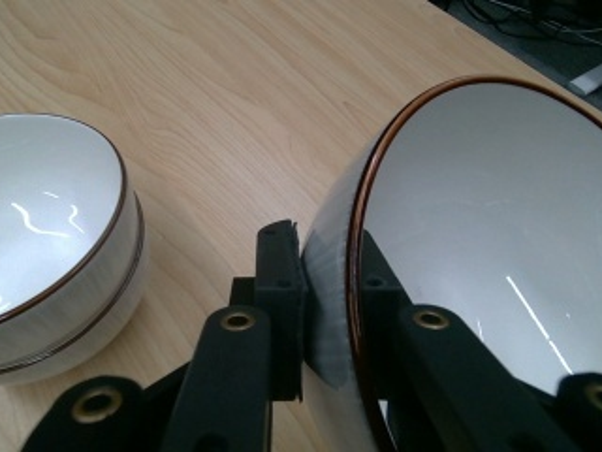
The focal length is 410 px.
camera to the point at (134, 164) longer than camera to the point at (44, 366)? Answer yes or no. Answer: yes
camera to the point at (181, 292) longer than camera to the point at (142, 125)? Answer yes or no. Answer: no
camera to the point at (463, 70) longer than camera to the point at (6, 74)? Answer yes or no. Answer: yes
Camera-to-point at (213, 91) range, in mm? Tell me briefly. Answer: Somewhere near 329 mm.
